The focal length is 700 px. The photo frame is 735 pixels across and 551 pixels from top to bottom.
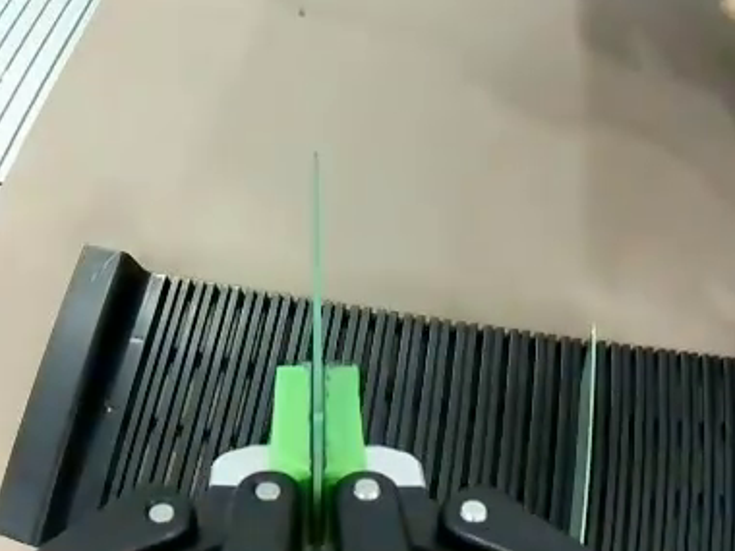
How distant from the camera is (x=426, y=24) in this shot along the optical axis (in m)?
0.539

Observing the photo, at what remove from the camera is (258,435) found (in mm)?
373

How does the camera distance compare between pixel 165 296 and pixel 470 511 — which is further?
pixel 165 296

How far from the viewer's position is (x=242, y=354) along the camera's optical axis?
0.395 m

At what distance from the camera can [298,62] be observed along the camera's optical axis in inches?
20.45

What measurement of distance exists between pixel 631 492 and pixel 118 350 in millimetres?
306

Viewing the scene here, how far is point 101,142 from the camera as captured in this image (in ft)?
1.585

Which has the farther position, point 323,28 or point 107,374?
point 323,28

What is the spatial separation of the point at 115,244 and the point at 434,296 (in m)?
0.215

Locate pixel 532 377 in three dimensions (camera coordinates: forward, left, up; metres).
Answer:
(0.392, -0.096, -0.060)

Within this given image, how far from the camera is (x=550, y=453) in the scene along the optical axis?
373 millimetres

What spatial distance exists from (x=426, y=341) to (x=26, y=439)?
232mm

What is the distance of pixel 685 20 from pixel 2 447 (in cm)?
64.4

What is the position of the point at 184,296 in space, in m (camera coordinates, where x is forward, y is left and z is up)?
(0.404, 0.109, -0.013)

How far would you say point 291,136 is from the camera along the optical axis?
0.487m

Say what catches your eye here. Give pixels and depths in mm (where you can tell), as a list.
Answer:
- green PCB [318, 283]
- black slotted rack [461, 379]: 391 mm

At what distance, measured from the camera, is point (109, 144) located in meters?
0.482

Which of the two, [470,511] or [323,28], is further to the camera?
[323,28]
